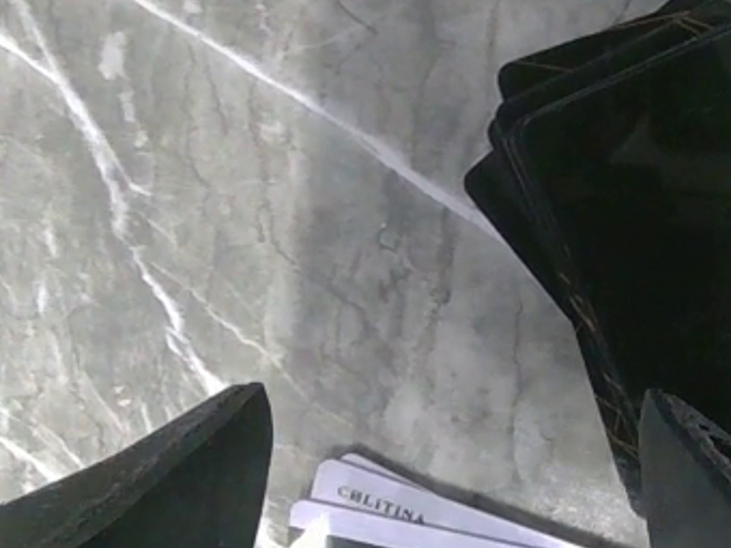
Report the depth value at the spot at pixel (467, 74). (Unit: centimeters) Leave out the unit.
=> 16.1
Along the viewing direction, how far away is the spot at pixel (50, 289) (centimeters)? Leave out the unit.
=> 19.7
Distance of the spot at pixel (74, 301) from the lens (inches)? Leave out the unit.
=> 7.7
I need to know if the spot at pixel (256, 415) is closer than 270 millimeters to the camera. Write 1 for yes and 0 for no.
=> 1
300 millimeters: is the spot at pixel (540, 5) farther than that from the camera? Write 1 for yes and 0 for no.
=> 0
